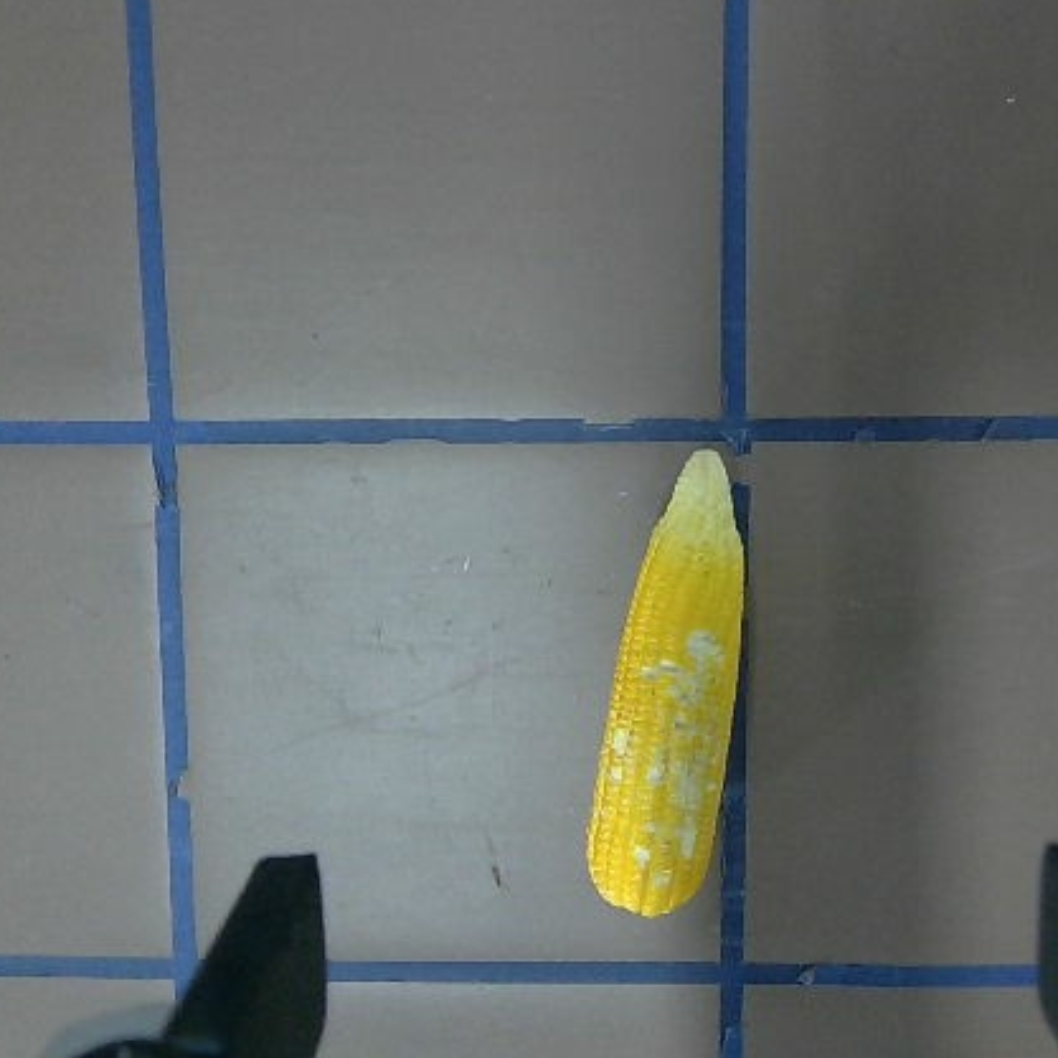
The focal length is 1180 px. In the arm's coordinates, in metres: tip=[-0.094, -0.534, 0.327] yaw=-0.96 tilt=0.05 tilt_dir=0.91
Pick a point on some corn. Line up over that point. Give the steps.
Corn: at (650, 843)
Going straight down, the gripper lands at: (627, 537)
Gap right in the picture: about 0.005 m
Gap up in the picture: about -0.113 m
Picture right, in the arm's axes = (cos(yaw), sin(yaw)) = (cos(-0.96), sin(-0.96)) = (0.574, -0.819)
Picture up, in the arm's axes = (-sin(yaw), cos(yaw)) = (0.819, 0.574)
Move = gap right * picture right + gap up * picture up = 0.005 * (0.574, -0.819) + (-0.113) * (0.819, 0.574) = (-0.090, -0.069) m
Goal = tip + move = (-0.094, -0.534) + (-0.090, -0.069) = (-0.184, -0.603) m
Length of the move = sqrt((-0.090)^2 + (-0.069)^2) = 0.113 m
Lined up before moving (within 0.02 m)? 0.113 >= 0.02, so no
